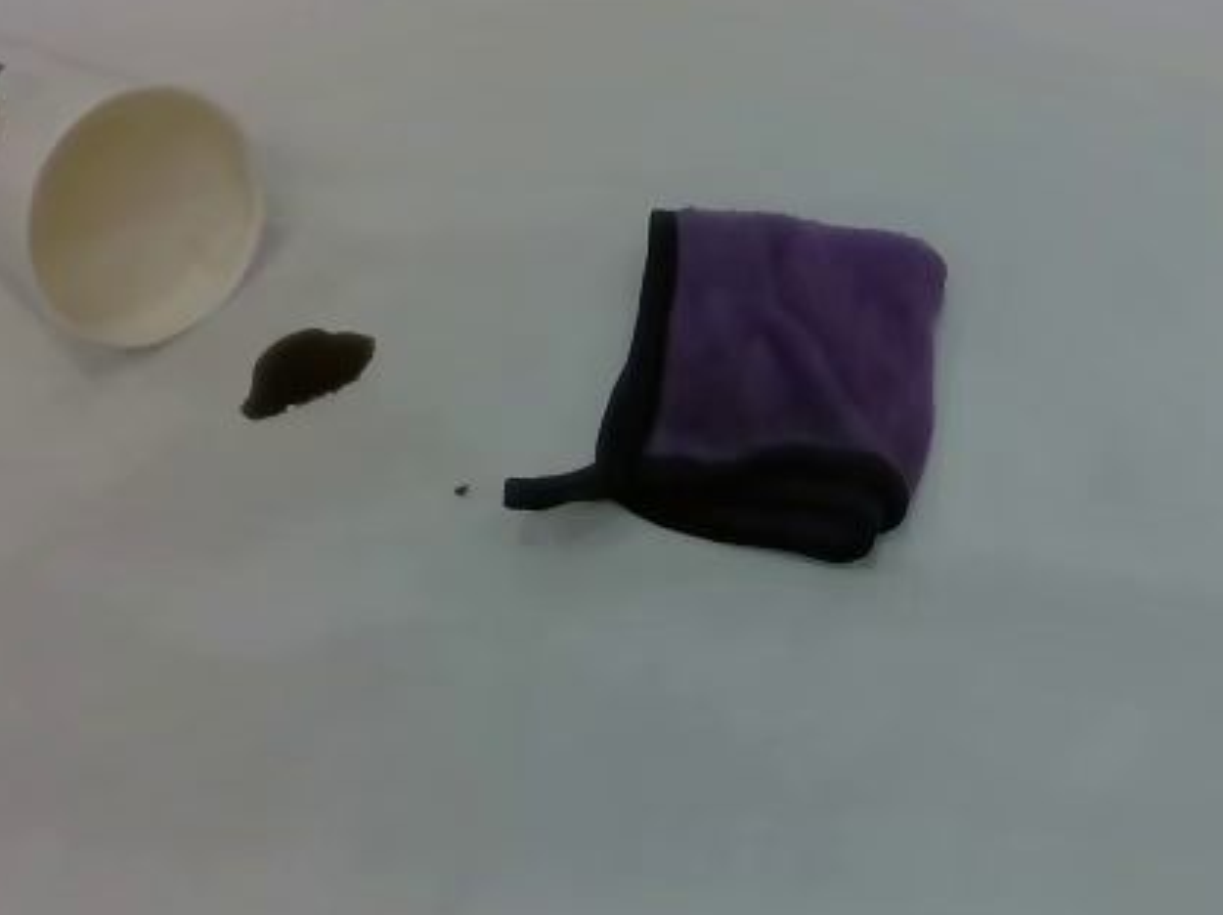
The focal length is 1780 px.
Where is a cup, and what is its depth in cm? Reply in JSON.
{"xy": [109, 197], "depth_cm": 60.9}
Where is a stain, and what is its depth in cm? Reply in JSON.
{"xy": [312, 362], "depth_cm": 61.3}
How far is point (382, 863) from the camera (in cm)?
51.7
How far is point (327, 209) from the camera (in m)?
0.649
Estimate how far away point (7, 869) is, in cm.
51.9
